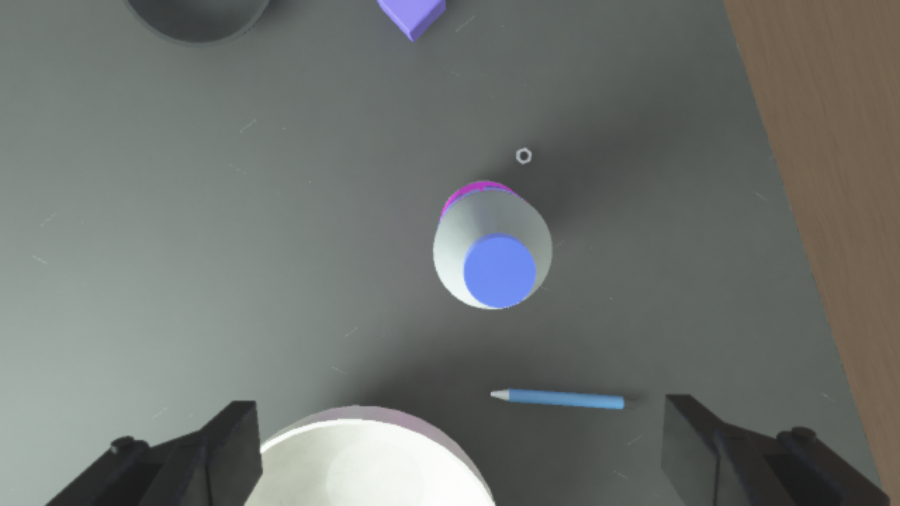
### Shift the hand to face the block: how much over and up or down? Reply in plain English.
Just 2.7 cm to the left and 15.5 cm up.

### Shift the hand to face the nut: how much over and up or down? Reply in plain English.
Just 4.8 cm to the right and 7.3 cm up.

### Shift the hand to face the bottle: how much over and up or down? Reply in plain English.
Just 1.4 cm to the right and 3.3 cm up.

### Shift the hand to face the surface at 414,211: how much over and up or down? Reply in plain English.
Just 3.0 cm to the left and 3.2 cm up.

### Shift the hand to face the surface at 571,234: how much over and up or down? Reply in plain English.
Just 8.1 cm to the right and 1.6 cm up.

